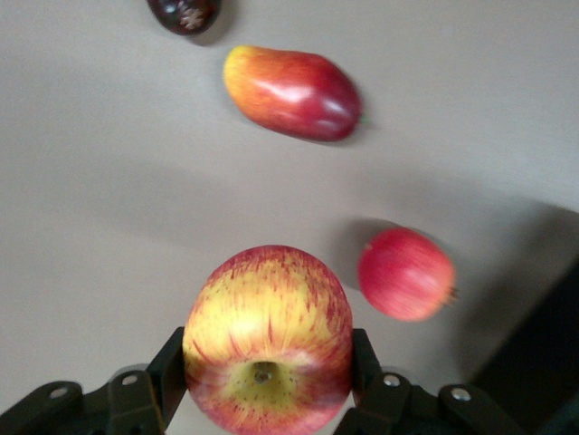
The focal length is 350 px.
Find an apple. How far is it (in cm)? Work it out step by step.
Position in the image: (268, 333)
Endpoints: (183, 339), (351, 339)
Span in pixels = 351 - 183 = 168 px
Physical span ~ 6.2 cm
Distance from the camera = focal length * physical span / span in pixels = 350 * 6.2 / 168 = 12.9 cm
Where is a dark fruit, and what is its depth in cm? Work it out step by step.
Position in the image: (185, 17)
Endpoints: (156, 17), (215, 17)
Span in pixels = 215 - 156 = 59 px
Physical span ~ 4.7 cm
Distance from the camera = focal length * physical span / span in pixels = 350 * 4.7 / 59 = 27.9 cm
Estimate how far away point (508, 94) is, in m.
0.295
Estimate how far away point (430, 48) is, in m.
0.294
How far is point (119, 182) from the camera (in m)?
0.359
